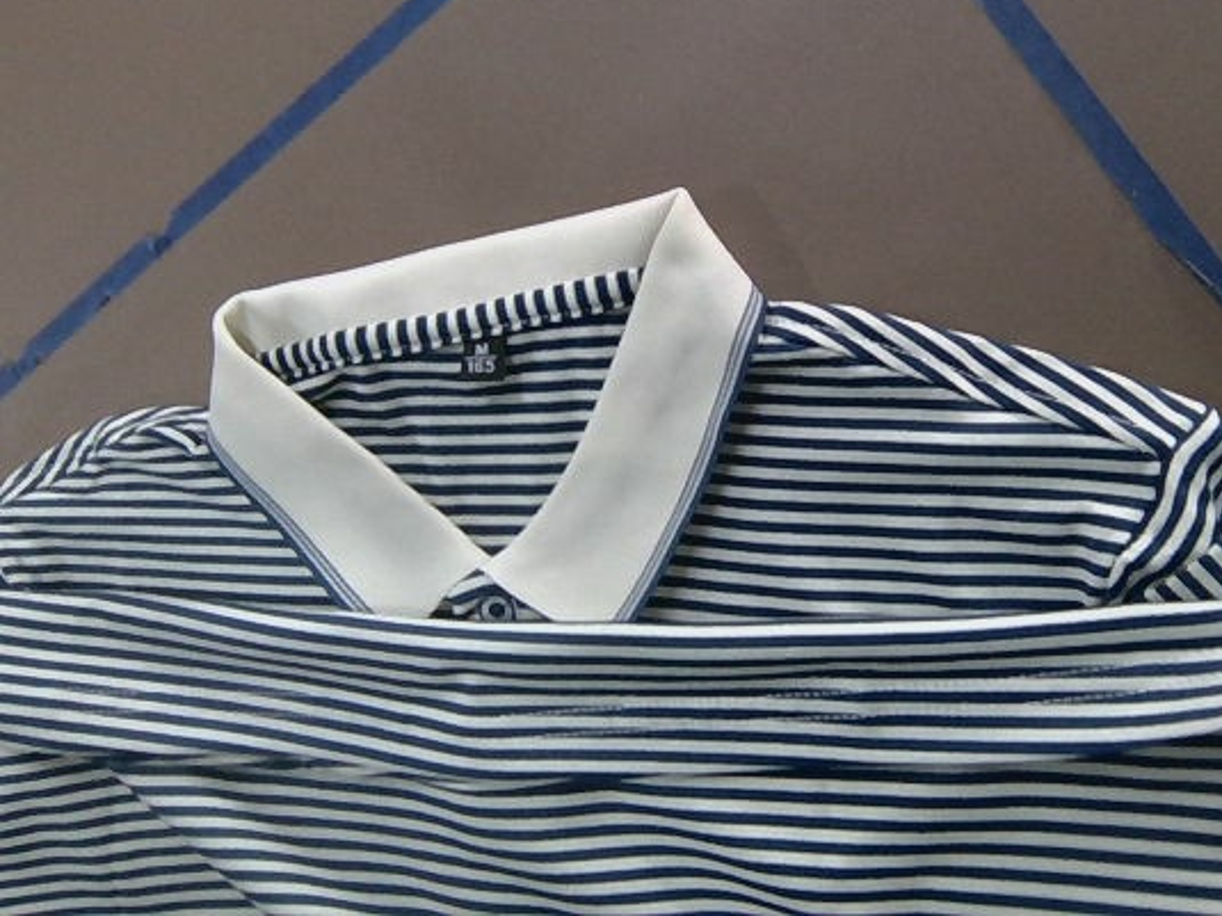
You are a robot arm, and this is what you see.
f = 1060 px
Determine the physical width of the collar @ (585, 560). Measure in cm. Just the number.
11.6

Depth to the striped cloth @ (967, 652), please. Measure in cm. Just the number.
27.4

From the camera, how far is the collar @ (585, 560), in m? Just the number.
0.311

